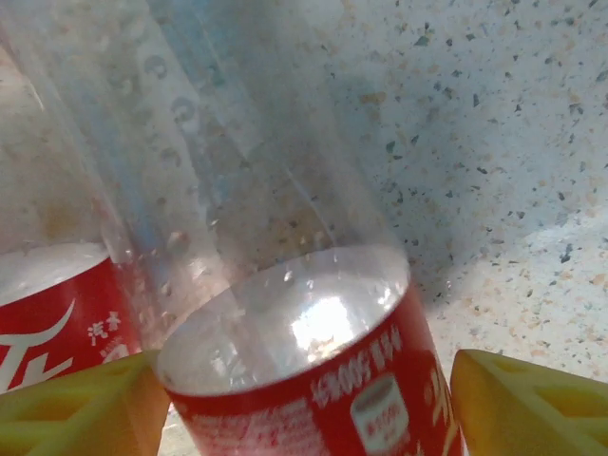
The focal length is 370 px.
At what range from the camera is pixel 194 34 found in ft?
0.34

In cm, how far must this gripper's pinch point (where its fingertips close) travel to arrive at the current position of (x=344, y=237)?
4.2

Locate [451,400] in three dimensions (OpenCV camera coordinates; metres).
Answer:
(0.036, 0.042, 0.092)

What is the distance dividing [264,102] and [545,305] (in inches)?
4.32

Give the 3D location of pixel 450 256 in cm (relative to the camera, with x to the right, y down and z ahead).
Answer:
(4.6, 0.8, 11.7)

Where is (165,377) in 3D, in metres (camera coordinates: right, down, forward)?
(-0.029, 0.031, 0.078)

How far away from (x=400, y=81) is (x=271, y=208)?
5.2 cm

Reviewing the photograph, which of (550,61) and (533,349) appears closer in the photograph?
(550,61)

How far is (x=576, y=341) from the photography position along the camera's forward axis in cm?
12.3

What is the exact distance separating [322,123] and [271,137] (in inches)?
0.61

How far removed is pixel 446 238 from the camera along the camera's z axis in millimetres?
115

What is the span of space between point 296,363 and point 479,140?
0.271ft

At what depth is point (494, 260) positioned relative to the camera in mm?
116

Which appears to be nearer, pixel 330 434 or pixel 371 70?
pixel 330 434

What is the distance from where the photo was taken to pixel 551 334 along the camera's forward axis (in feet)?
0.40

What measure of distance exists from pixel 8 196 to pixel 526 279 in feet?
0.55

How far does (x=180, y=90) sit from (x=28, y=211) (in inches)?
2.54

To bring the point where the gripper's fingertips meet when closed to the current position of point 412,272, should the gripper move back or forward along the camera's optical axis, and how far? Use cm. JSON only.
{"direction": "forward", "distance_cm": 2.5}

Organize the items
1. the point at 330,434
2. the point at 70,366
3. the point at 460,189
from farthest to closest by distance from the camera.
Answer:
the point at 460,189
the point at 70,366
the point at 330,434

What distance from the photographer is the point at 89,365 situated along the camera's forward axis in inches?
3.65

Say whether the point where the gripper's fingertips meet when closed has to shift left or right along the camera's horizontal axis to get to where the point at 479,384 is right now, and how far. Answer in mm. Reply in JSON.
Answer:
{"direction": "right", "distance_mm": 36}

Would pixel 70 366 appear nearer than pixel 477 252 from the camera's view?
Yes

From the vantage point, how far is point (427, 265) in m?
0.12

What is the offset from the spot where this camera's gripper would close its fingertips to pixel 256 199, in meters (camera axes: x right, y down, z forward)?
(-0.016, -0.045, 0.022)

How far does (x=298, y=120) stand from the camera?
10.8cm

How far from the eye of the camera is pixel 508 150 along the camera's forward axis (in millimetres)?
107

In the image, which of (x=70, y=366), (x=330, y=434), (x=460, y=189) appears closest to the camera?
(x=330, y=434)
